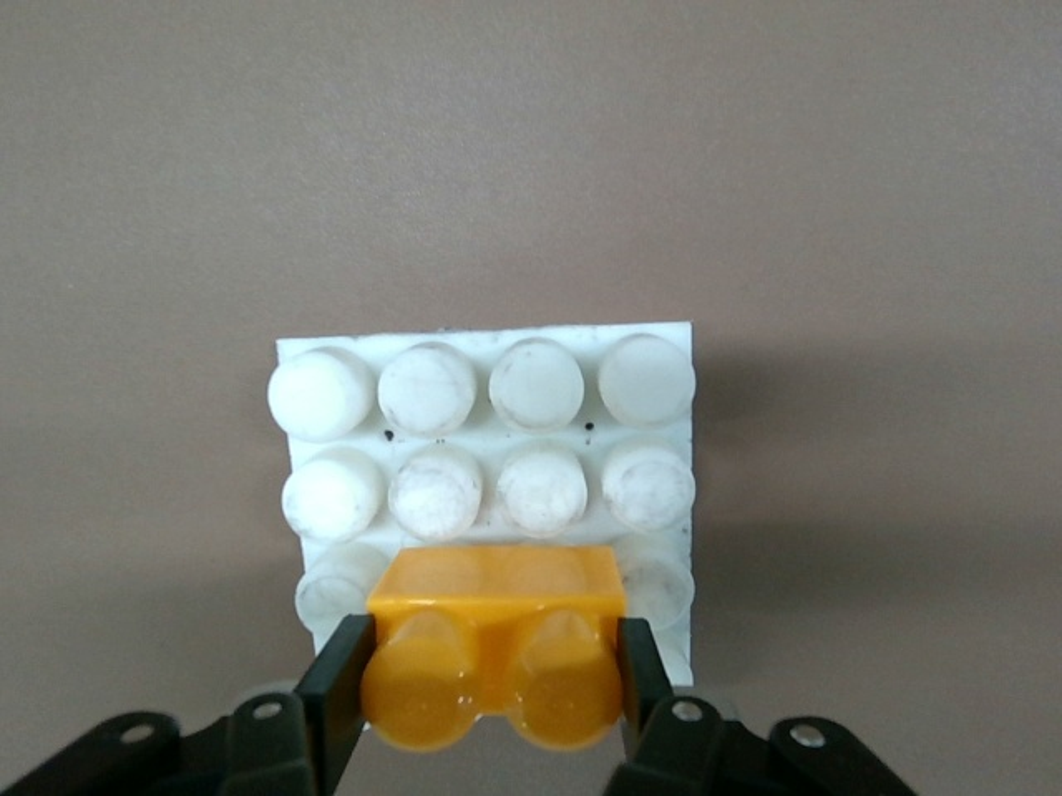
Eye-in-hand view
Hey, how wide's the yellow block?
0.053 metres

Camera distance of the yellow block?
0.153 metres

